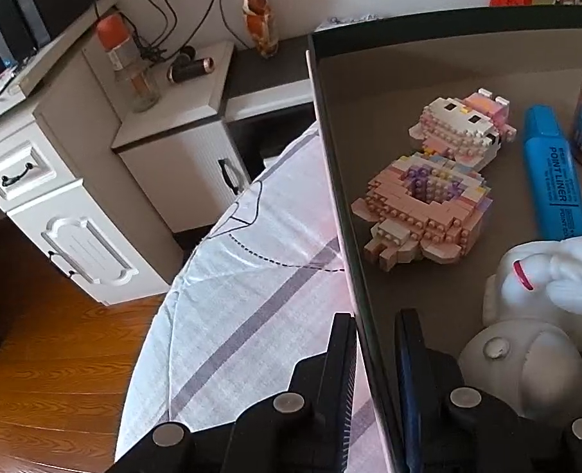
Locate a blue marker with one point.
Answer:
(553, 180)

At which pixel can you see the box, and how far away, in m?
(509, 23), 0.199 m

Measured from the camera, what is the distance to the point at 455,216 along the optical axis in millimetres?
141

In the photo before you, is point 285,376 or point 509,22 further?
point 509,22

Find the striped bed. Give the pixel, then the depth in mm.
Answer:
(266, 313), 171 mm

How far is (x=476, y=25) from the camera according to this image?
0.664 feet

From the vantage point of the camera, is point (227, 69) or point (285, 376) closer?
point (285, 376)

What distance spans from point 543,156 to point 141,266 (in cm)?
100.2

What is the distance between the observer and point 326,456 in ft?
0.227

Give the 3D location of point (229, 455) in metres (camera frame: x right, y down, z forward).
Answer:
(-0.013, 0.041, 0.066)

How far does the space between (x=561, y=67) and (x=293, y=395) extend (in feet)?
0.924

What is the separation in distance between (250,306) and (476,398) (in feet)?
0.387

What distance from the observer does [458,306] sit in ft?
0.470

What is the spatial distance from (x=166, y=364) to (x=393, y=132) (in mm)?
170

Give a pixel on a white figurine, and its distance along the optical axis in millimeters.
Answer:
(546, 288), 97 millimeters

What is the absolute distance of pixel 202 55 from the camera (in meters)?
1.036

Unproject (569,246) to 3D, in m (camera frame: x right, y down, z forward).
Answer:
(0.083, 0.004, 0.098)

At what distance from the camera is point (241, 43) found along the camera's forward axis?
1.070 meters

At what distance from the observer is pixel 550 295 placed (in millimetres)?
96

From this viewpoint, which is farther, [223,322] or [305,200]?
[305,200]

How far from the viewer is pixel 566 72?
21.6 centimetres
